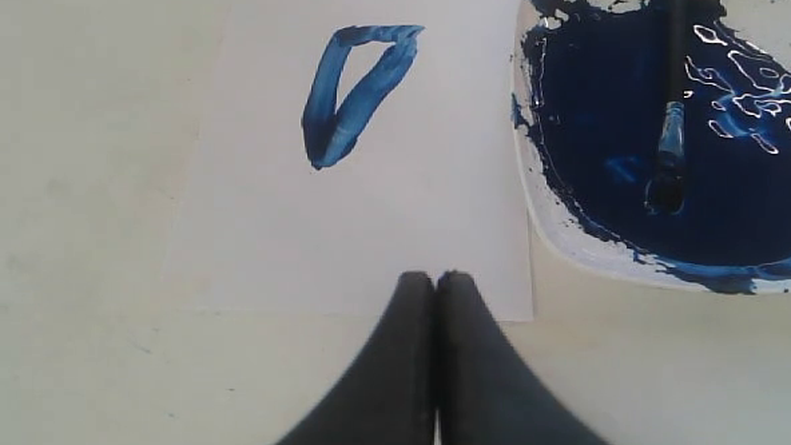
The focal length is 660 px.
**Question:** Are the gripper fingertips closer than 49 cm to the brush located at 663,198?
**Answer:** yes

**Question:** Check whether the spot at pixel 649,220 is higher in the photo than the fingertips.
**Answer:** yes

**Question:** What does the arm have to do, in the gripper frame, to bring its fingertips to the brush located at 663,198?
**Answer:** right: 14.1 cm / down: 9.7 cm / forward: 26.0 cm

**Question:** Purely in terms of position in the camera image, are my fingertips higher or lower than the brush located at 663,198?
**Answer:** lower

